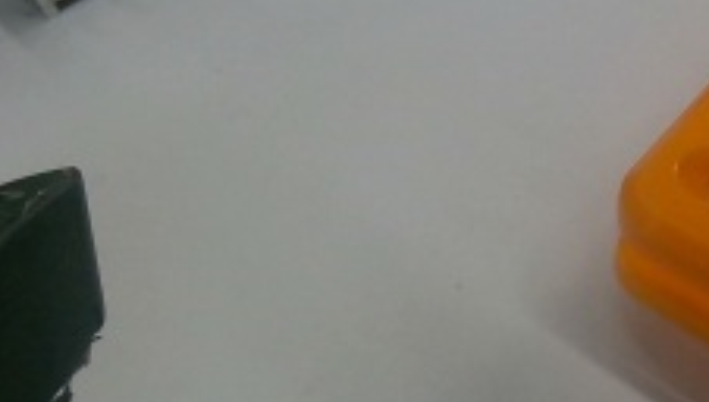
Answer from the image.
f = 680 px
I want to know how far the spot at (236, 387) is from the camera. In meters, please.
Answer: 0.197
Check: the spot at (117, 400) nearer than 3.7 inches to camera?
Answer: No
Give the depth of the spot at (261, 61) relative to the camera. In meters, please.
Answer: 0.300
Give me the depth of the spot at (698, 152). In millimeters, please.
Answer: 159
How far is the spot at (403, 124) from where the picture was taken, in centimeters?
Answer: 25.8
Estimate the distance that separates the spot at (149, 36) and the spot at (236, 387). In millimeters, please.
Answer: 199
